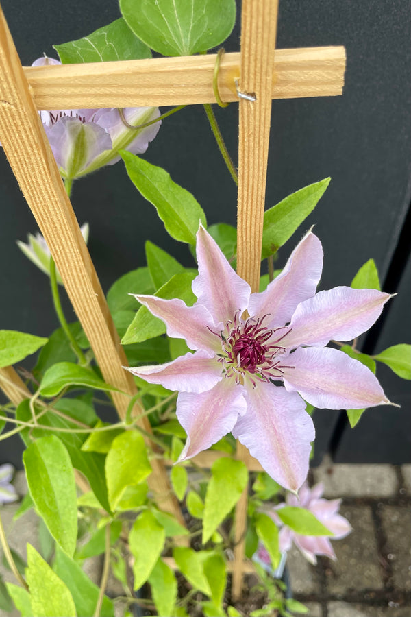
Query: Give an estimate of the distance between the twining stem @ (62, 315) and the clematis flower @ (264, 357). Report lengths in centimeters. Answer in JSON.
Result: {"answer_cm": 16.0}
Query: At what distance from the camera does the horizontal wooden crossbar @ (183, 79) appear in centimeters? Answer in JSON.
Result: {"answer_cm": 32.2}
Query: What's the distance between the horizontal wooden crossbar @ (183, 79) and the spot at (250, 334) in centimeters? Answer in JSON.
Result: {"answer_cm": 14.5}
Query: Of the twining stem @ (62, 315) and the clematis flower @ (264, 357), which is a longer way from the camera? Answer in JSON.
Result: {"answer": "twining stem"}
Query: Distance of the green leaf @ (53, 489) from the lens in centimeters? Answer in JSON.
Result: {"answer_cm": 40.9}
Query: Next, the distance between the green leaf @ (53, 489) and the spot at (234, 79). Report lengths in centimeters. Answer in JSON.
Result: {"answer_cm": 26.1}
